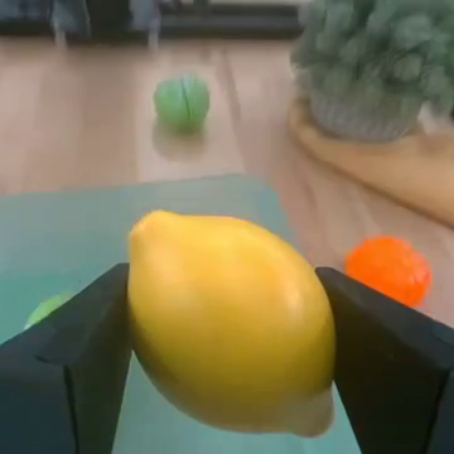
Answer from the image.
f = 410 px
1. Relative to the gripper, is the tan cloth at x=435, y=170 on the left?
No
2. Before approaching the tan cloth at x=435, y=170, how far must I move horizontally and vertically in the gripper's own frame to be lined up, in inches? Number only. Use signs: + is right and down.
[7.9, 0.8]
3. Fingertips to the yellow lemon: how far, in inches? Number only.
1.3
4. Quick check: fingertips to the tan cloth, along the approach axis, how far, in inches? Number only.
9.3
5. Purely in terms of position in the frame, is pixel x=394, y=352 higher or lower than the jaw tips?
Lower
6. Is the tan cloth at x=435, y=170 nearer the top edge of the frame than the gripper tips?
Yes
